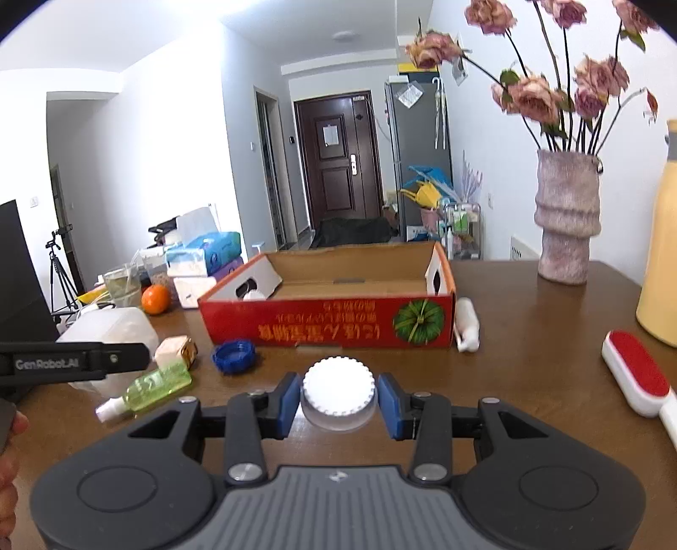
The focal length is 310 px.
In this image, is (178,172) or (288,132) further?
(288,132)

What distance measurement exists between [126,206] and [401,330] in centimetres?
361.1

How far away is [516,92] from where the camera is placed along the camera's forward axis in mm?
291

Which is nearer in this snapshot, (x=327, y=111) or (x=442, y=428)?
(x=442, y=428)

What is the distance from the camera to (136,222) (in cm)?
284.1

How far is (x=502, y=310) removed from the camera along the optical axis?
41.3cm

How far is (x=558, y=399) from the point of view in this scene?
24.0cm

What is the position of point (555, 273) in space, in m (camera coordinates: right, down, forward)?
(0.391, -0.057, 0.473)

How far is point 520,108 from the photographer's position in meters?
0.306

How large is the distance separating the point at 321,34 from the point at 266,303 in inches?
155.04

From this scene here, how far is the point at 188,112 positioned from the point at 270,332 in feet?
9.666

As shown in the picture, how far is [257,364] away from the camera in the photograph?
36.9 centimetres

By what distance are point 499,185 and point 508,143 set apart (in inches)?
11.21

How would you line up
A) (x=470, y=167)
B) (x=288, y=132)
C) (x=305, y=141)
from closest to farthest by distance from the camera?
(x=470, y=167) → (x=288, y=132) → (x=305, y=141)

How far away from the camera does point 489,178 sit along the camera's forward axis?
5.277 feet

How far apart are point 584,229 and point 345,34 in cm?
388.9

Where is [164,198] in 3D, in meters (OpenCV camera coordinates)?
(-1.766, -1.074, 2.679)

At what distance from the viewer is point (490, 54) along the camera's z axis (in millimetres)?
1067

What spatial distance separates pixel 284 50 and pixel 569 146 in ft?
13.746

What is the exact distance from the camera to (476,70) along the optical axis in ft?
4.458

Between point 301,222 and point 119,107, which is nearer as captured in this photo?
point 119,107

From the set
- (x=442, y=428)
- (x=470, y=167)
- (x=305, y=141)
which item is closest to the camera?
(x=442, y=428)

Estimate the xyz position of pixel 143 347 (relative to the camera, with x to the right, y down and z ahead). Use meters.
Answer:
(-0.112, 0.024, 0.153)
